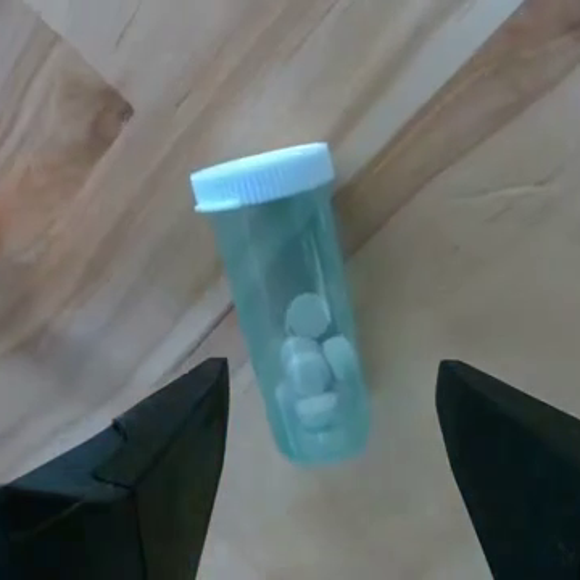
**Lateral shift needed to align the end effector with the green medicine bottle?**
10 mm to the left.

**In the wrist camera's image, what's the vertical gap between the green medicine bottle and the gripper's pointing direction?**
15 mm up.

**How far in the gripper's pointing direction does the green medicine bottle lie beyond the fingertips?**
7 mm.

